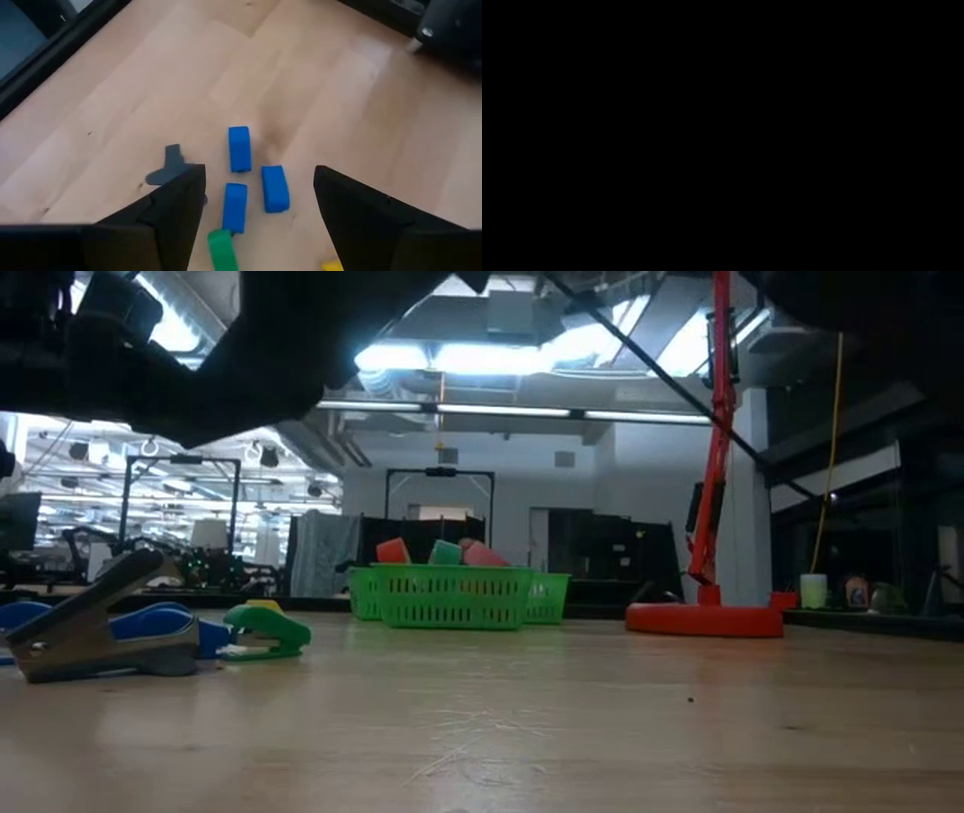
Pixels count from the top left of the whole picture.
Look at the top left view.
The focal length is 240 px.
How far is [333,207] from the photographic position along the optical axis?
88mm

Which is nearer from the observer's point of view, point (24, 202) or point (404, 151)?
point (24, 202)

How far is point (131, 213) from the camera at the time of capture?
0.063m

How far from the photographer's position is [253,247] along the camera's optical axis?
200mm

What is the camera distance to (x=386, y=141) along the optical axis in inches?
9.38

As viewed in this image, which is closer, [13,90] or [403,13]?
[13,90]

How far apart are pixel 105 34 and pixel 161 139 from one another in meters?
0.137

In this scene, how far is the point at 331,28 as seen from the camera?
0.281m

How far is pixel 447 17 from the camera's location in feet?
0.832

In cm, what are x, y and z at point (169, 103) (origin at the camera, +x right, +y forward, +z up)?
(-6.9, 23.7, 3.2)

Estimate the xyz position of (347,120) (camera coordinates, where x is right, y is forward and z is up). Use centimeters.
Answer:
(10.7, 24.3, 1.5)

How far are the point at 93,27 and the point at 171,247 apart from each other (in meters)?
0.281

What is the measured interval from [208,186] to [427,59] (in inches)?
11.06

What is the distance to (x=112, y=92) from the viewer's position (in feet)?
0.779

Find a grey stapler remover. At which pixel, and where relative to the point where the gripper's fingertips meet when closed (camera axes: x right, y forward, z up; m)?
(171, 161), offset (-0.069, 0.097, -0.003)

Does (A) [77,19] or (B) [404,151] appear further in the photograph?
(A) [77,19]

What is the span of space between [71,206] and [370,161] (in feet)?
0.876

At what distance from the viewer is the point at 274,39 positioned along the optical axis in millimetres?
270
